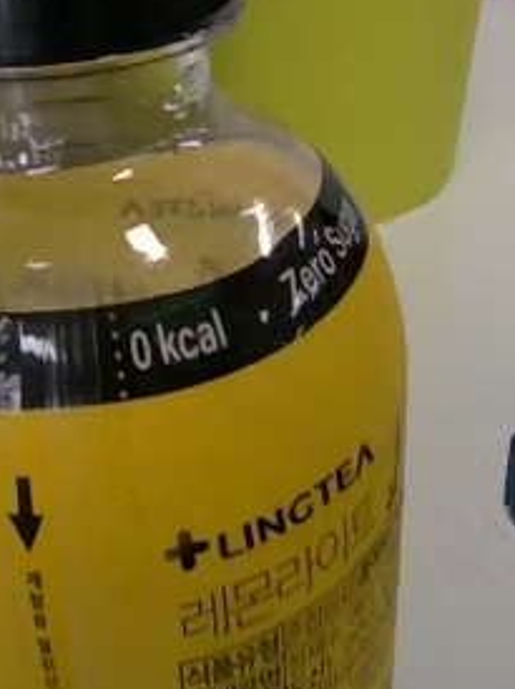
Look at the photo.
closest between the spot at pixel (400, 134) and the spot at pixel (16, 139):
the spot at pixel (16, 139)
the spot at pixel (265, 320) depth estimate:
8.1 cm
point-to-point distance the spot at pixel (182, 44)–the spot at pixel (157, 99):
0.5 cm
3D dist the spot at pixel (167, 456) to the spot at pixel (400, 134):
34.7 cm
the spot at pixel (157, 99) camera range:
7.9 cm
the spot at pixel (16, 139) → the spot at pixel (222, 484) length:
3.2 cm
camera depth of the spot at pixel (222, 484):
8.1 cm
